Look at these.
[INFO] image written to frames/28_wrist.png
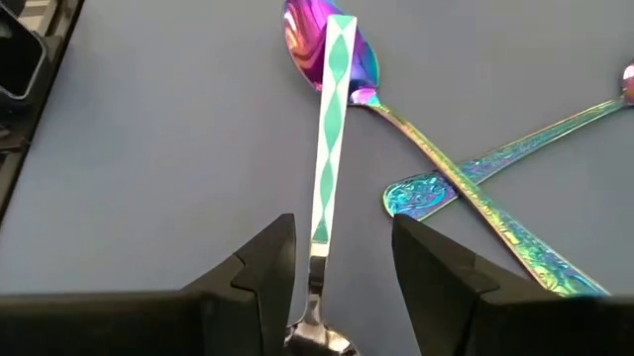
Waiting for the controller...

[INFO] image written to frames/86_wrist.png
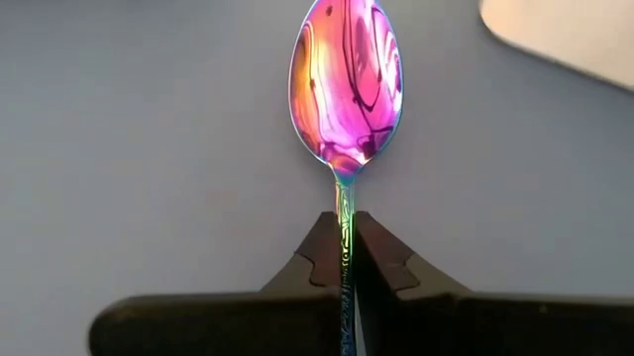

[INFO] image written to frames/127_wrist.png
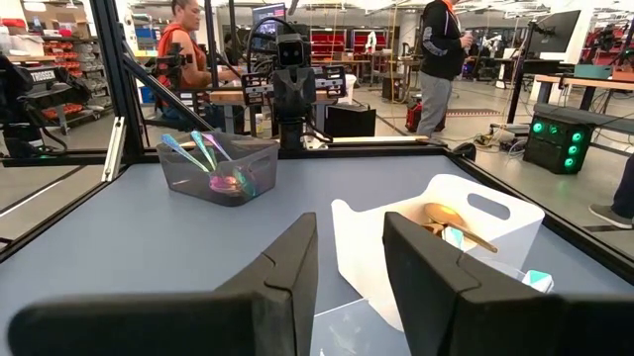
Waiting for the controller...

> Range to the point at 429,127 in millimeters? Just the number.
2930
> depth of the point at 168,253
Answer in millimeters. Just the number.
401
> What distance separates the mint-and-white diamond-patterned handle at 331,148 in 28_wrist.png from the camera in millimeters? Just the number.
140
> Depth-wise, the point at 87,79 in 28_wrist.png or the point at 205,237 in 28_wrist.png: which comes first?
point at 205,237 in 28_wrist.png
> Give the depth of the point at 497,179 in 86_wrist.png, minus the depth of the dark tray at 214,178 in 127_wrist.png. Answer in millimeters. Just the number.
-382
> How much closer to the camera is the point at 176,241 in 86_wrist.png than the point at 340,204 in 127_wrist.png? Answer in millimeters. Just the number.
229
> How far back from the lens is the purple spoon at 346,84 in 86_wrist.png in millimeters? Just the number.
116
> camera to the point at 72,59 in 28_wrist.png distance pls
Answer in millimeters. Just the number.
200
